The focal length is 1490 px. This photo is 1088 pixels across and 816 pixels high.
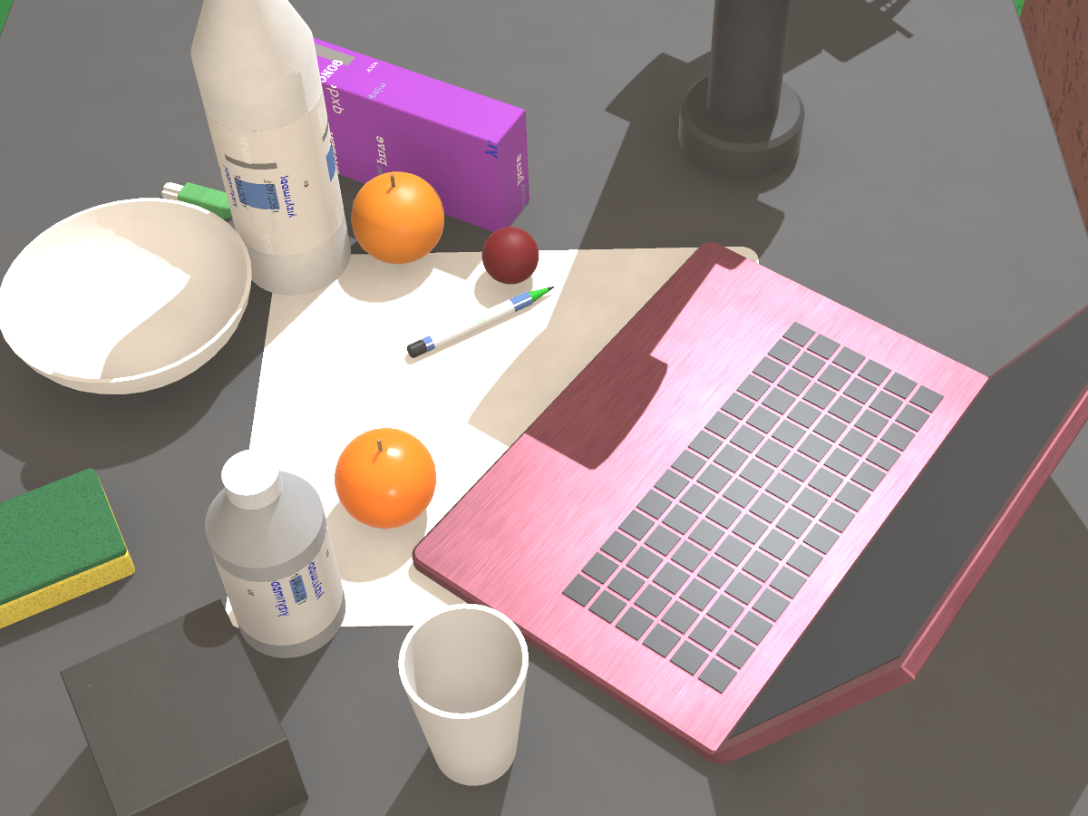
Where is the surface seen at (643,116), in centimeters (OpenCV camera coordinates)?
(7.7, -22.6, 116.0)

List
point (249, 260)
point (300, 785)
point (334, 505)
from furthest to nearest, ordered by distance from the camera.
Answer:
point (249, 260) → point (334, 505) → point (300, 785)

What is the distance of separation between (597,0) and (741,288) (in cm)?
35.7

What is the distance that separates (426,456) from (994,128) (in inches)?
21.14

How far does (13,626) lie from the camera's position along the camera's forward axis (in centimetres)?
88.8

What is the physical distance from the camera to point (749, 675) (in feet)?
2.761

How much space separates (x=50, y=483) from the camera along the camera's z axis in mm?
918

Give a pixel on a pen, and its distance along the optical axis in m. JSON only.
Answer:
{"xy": [474, 322], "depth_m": 1.018}

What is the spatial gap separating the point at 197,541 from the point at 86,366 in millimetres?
168

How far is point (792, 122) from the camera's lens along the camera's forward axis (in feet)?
3.605

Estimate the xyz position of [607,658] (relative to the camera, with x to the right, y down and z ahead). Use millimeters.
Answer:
(36, 143, 850)

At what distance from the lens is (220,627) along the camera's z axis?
0.798 metres

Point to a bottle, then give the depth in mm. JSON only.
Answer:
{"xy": [275, 557], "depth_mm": 793}

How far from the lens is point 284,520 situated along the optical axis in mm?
791

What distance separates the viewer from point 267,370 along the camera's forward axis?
1007 mm

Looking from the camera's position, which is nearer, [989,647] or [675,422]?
[989,647]

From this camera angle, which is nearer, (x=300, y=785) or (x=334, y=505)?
(x=300, y=785)

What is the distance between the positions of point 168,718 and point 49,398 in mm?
316

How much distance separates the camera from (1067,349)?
83.3cm
